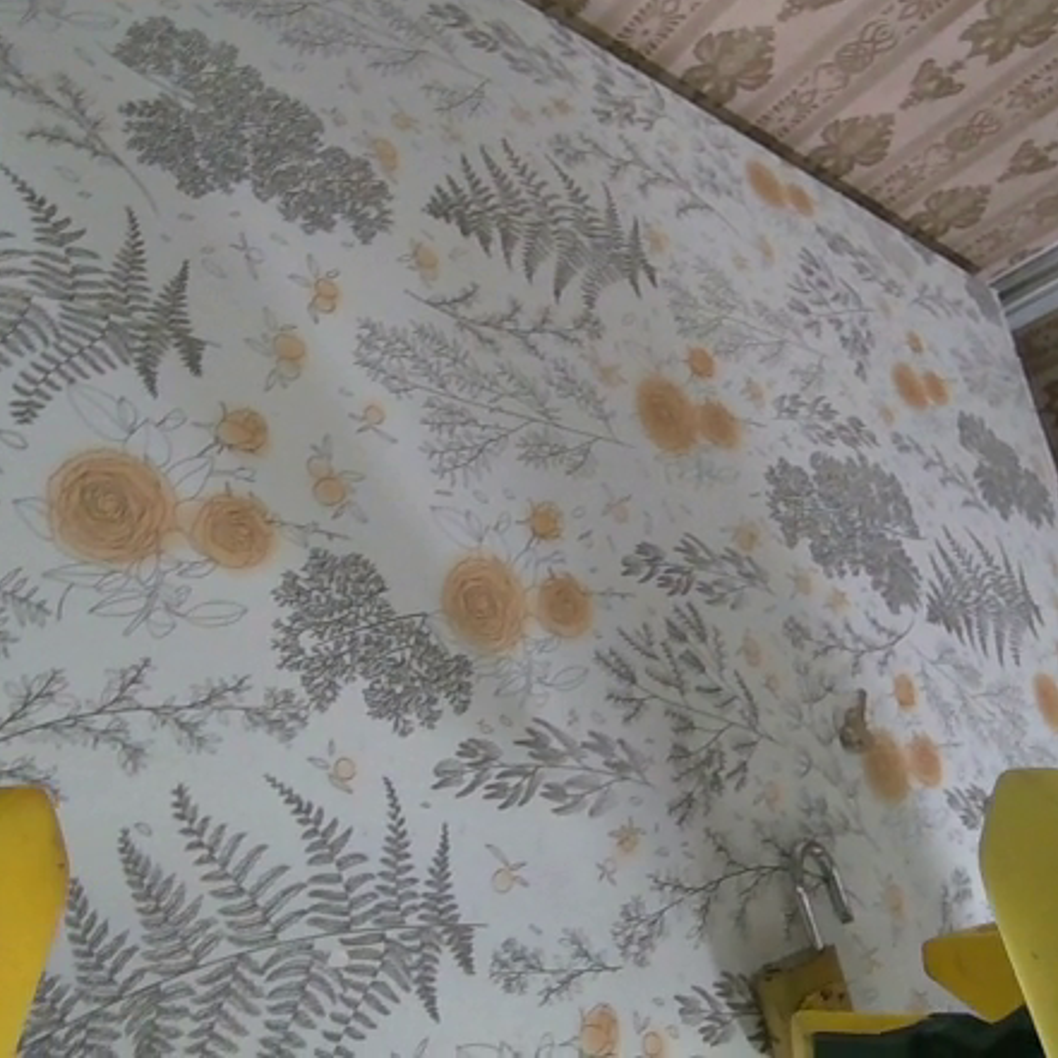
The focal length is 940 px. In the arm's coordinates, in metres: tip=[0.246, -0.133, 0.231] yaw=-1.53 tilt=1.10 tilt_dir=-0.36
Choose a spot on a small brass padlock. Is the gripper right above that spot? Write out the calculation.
Small brass padlock: pixel (809, 980)
Going straight down, the gripper lands at: (35, 940)
Error right in the image ~ 0.299 m
Error up in the image ~ -0.009 m
Image right, in the arm's axes = (cos(yaw), sin(yaw)) = (cos(-1.53), sin(-1.53)) = (0.041, -0.999)
Image up, in the arm's axes = (-sin(yaw), cos(yaw)) = (0.999, 0.041)
Move = error right * image right + error up * image up = 0.299 * (0.041, -0.999) + (-0.009) * (0.999, 0.041) = (0.003, -0.299) m
Target = tip + move = (0.246, -0.133) + (0.003, -0.299) = (0.249, -0.432) m
Length of the move = sqrt(0.003**2 + (-0.299)**2) = 0.299 m
Lined up (within 0.02 m)? 0.299 >= 0.02, so no
